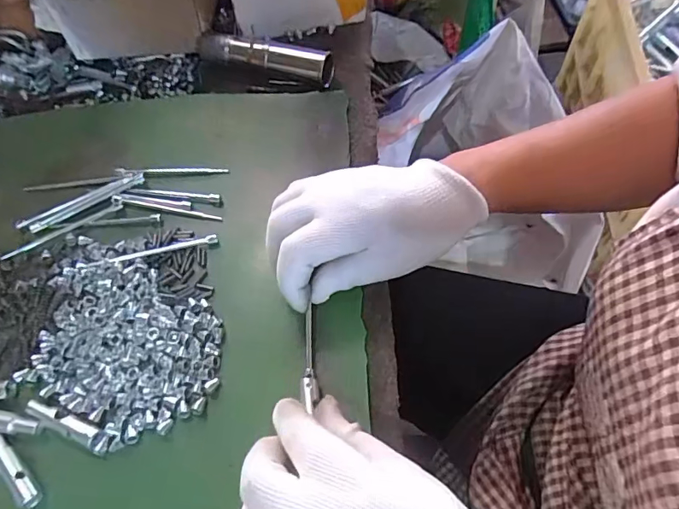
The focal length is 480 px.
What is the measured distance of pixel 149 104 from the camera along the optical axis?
0.404 meters

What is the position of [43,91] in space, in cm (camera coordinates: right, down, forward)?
(-27.8, -15.2, 44.3)

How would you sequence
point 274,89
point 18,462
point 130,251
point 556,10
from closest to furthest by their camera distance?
point 18,462
point 130,251
point 274,89
point 556,10

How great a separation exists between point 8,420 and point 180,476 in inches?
4.38

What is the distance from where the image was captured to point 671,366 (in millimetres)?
209

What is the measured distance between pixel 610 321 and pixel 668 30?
2.246 feet

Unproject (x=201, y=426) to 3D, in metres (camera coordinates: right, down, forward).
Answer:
(-0.082, 0.102, 0.283)

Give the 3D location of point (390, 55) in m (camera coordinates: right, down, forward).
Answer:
(0.108, -0.421, 1.010)

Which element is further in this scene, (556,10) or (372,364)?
(556,10)

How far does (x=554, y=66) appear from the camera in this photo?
96.0cm

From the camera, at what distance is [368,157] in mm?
381

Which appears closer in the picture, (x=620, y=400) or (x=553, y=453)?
(x=620, y=400)

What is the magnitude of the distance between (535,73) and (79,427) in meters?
0.537

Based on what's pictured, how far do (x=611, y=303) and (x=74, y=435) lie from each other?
1.018 ft

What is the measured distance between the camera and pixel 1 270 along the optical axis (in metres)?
0.335

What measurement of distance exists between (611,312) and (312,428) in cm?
16.9

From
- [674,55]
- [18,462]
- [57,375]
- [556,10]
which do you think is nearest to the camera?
[18,462]

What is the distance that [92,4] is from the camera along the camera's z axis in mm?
397

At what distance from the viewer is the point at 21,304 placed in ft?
1.057

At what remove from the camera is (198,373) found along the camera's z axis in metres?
0.292

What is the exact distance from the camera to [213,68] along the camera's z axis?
43.6 centimetres

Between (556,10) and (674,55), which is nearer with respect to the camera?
(674,55)

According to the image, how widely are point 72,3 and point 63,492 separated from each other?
0.373 metres
